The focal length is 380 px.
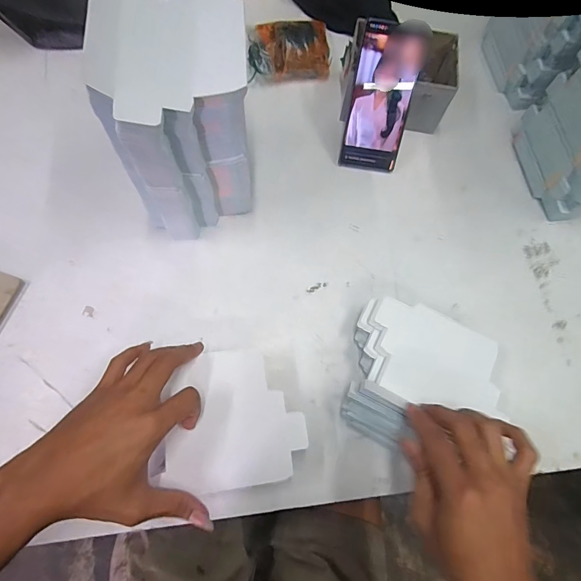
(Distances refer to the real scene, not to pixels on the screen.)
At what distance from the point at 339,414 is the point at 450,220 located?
296 millimetres

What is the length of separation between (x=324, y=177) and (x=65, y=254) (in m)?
0.344

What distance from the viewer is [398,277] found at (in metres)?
0.470

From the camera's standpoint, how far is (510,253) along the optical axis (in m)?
0.493

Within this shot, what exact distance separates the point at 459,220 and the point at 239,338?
0.331m

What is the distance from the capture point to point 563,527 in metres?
1.025

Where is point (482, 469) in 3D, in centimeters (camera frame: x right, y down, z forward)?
(14.4, 13.4, 28.3)

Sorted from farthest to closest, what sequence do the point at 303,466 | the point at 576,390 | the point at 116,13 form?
the point at 576,390
the point at 303,466
the point at 116,13

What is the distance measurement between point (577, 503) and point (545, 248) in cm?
95.1

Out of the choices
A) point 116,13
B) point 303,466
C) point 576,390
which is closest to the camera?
point 116,13

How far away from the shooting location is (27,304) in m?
0.439

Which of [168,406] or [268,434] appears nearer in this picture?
[168,406]

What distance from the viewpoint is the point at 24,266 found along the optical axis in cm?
45.0

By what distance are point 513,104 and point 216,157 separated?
47.1 centimetres

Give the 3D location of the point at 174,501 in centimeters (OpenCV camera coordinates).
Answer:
(-9.3, 16.9, 30.3)

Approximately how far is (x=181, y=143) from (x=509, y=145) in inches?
18.84

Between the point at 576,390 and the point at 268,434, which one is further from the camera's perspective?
the point at 576,390

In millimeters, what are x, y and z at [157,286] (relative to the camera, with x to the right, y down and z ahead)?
(-160, -5, 456)

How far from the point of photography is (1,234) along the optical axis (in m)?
0.462

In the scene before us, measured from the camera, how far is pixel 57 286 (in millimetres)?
447

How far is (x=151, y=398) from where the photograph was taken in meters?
0.315

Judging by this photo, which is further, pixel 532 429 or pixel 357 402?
pixel 532 429

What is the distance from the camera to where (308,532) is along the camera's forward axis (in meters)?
0.445
